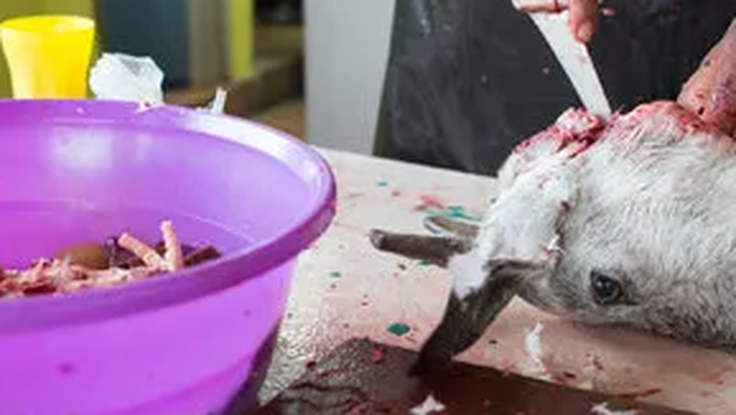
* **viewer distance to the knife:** 93.5 cm
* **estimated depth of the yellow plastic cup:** 102.3 cm
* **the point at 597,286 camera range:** 79.9 cm
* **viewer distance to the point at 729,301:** 78.8 cm
